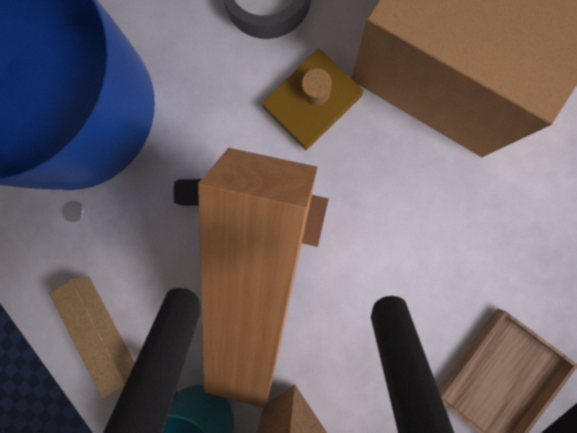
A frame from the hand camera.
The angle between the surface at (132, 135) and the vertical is 5 degrees.
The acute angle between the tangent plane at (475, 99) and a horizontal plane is 90 degrees.
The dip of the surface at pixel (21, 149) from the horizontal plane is 0 degrees.
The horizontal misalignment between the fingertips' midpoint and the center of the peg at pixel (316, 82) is 0.178 metres.
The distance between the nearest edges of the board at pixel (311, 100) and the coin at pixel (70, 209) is 0.229 metres.
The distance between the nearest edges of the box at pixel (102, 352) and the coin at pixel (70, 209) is 0.063 metres.
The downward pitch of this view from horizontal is 85 degrees.
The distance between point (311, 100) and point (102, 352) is 0.326 metres.
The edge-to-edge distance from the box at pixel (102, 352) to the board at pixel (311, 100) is 0.265 metres.
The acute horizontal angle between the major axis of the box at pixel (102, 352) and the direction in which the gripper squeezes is 57 degrees.
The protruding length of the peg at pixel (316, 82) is 0.020 metres.
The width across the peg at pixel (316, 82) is 0.029 metres.
